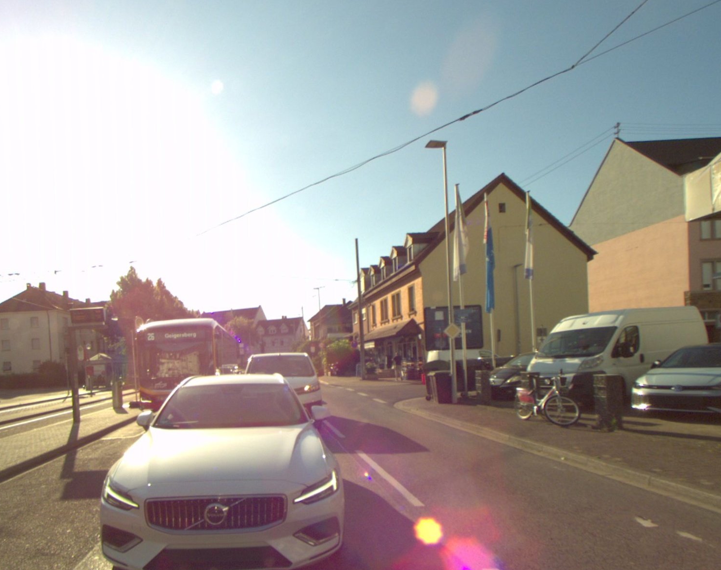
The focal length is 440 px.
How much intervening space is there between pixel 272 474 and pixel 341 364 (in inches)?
1586

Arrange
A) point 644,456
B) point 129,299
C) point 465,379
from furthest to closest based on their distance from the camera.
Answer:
1. point 129,299
2. point 465,379
3. point 644,456

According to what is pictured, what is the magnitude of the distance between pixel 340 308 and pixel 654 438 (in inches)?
2785

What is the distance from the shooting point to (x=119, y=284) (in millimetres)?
52693

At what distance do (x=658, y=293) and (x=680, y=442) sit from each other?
32548 millimetres

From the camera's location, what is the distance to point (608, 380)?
37.1ft

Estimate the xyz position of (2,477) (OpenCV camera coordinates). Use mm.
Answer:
(-5463, 2849, 5393)

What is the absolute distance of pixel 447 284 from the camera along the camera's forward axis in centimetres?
3114

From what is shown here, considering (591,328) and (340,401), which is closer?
(591,328)

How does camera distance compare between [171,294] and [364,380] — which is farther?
[171,294]

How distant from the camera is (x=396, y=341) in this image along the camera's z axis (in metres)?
36.5

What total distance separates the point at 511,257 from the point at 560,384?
23.5 m

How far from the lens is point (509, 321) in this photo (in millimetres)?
31741

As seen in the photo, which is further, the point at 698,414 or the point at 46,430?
the point at 46,430

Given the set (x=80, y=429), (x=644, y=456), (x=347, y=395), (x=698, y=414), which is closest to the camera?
(x=644, y=456)

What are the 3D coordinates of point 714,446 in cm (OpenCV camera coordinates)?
(547, 266, 799)

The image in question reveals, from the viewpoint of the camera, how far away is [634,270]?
3932 cm

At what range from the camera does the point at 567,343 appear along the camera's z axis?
13863mm

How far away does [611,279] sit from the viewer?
4142cm

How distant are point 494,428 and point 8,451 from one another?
34.0ft

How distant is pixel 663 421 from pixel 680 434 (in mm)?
1330

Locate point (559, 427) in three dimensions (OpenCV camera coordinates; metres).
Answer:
(4.07, 3.09, 10.06)

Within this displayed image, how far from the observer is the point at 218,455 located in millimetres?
3287
